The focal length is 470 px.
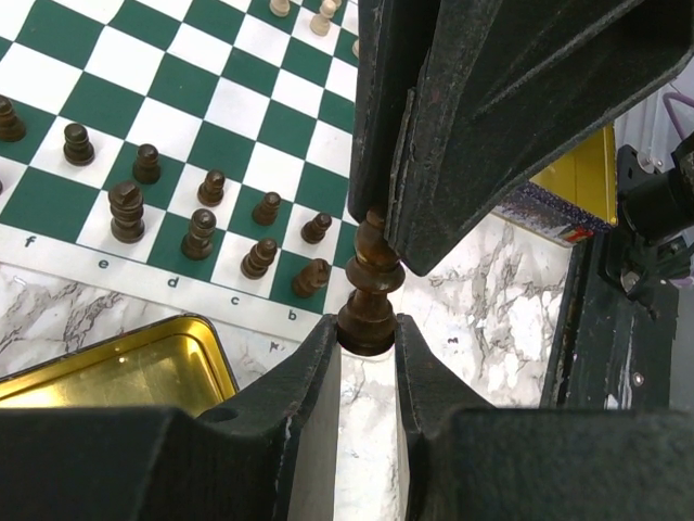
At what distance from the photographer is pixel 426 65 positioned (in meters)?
0.085

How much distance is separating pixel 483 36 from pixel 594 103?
0.038 metres

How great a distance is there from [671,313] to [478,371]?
0.894 feet

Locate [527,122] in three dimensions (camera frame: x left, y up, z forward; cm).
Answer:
(-3.9, 3.0, 9.9)

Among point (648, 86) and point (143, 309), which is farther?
point (143, 309)

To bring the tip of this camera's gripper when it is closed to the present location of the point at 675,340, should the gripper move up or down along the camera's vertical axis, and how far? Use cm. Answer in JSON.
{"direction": "down", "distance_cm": 6.3}

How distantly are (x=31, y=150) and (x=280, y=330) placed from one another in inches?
6.88

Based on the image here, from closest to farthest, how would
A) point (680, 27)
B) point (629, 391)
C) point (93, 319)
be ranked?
point (680, 27) < point (93, 319) < point (629, 391)

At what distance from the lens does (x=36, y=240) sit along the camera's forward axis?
269 millimetres

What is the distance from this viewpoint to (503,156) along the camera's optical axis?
10.1 centimetres

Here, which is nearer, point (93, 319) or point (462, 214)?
point (462, 214)

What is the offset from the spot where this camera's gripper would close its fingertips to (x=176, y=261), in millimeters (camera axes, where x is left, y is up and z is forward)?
(109, 20, 145)

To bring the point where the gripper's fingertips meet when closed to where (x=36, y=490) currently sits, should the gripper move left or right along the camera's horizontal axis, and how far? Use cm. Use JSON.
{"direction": "left", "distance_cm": 2.8}

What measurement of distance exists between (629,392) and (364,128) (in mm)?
423

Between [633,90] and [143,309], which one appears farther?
[143,309]

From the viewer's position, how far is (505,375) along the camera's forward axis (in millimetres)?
362

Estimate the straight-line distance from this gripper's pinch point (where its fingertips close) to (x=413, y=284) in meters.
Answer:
0.212

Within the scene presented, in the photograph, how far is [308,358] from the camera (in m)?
0.105

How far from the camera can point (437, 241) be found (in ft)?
0.343

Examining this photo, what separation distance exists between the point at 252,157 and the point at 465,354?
214mm

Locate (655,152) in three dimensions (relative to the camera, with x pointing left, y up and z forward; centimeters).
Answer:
(-39.4, 13.8, 56.3)

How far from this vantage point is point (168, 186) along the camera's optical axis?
30.7 centimetres

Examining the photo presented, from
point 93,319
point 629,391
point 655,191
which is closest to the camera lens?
point 93,319

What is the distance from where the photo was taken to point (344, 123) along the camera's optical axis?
0.379 meters

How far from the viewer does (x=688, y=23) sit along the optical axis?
3.54 inches

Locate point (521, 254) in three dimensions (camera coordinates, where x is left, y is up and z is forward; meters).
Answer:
(-0.158, 0.005, 0.413)

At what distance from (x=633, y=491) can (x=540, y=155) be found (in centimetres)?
8.8
